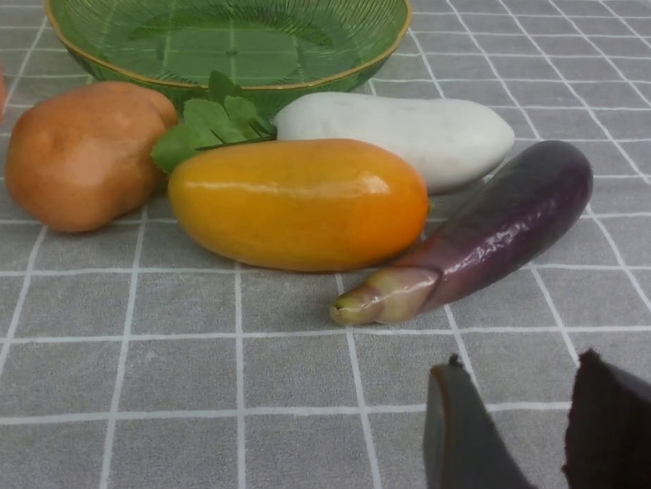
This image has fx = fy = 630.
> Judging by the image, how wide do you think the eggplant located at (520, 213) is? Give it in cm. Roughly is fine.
3
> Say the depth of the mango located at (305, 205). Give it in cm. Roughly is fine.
27
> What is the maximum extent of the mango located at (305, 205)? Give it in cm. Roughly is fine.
11
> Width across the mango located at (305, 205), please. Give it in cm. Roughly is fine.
6
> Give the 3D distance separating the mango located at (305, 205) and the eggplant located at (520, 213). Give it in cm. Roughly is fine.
10
